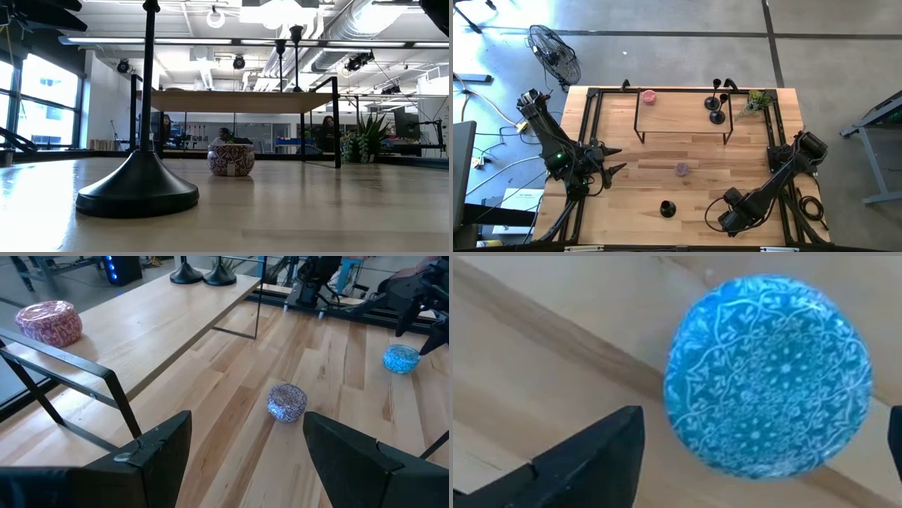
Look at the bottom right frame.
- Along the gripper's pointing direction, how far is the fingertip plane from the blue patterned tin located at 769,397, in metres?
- around 0.018 m
